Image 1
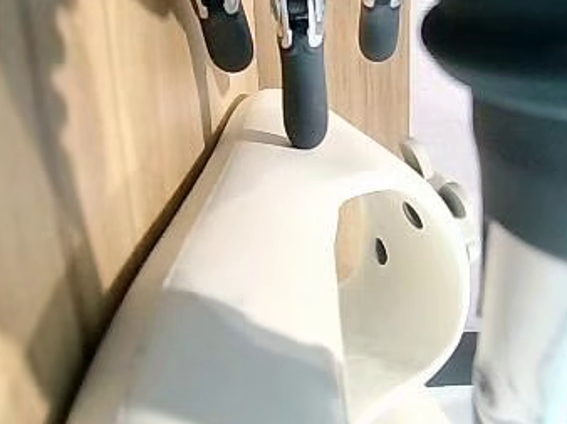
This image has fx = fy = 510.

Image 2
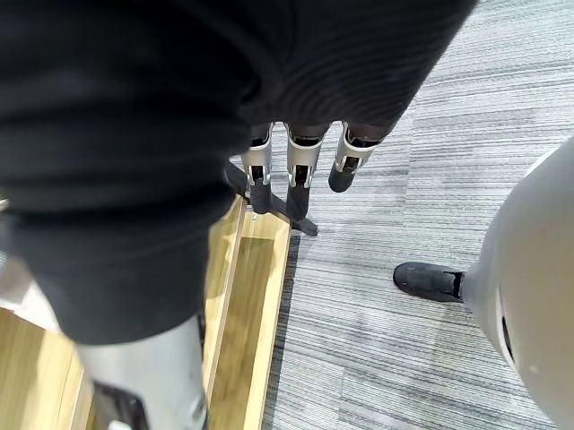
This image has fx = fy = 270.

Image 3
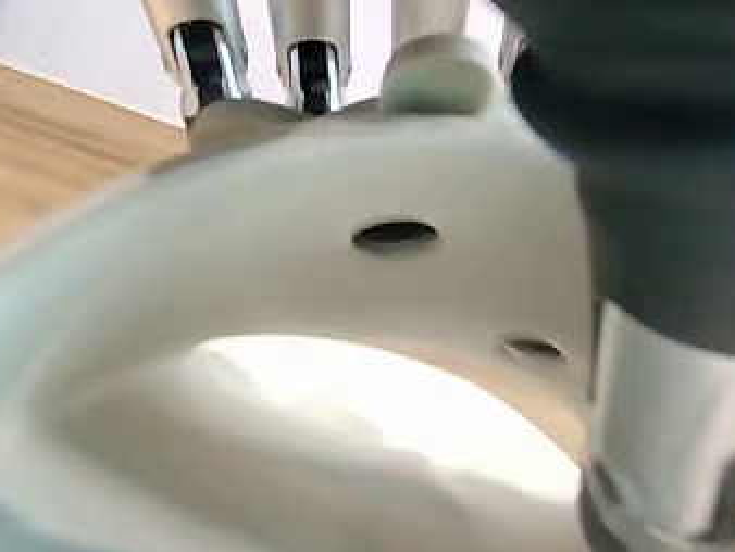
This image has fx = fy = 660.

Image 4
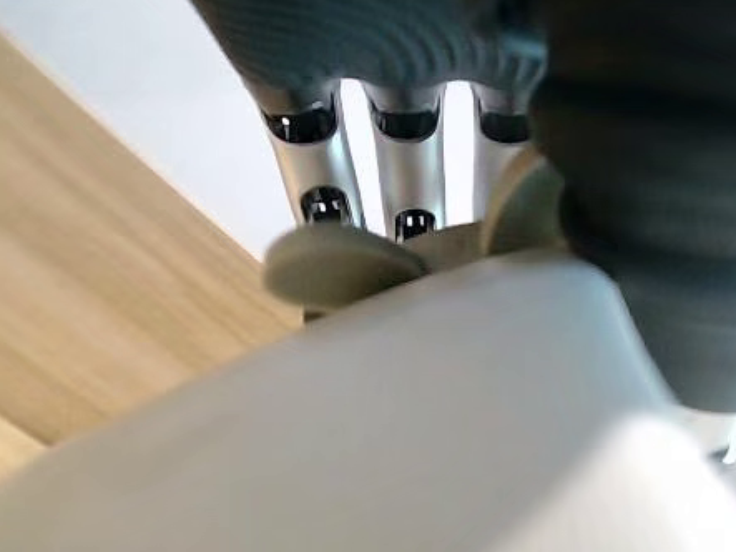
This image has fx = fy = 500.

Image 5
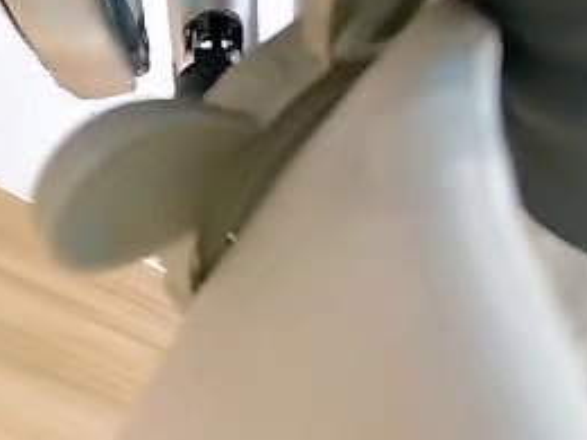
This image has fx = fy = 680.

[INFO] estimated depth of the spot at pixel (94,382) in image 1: 8.2cm
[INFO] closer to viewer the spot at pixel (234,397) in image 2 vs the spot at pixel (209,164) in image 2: The spot at pixel (209,164) in image 2
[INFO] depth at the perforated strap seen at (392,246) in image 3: 10.1cm
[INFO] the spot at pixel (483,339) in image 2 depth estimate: 45.5cm
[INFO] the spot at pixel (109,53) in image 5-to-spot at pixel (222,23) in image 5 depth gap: 2.2cm
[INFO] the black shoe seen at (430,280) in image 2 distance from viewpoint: 48.0cm
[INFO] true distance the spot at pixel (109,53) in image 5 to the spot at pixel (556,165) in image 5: 6.7cm
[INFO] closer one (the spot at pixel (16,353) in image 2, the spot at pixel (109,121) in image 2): The spot at pixel (109,121) in image 2
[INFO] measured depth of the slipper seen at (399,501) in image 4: 5.2cm
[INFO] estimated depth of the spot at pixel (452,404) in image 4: 6.0cm
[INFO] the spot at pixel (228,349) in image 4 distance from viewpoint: 12.2cm
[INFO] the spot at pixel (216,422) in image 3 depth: 11.8cm
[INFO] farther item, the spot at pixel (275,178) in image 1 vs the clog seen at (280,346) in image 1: The spot at pixel (275,178) in image 1
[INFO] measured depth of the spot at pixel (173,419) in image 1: 7.6cm
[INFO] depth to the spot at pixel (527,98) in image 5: 6.2cm
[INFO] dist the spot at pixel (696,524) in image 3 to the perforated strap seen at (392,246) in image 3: 5.2cm
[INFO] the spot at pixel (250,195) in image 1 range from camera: 11.6cm
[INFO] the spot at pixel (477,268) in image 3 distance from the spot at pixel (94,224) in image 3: 6.5cm
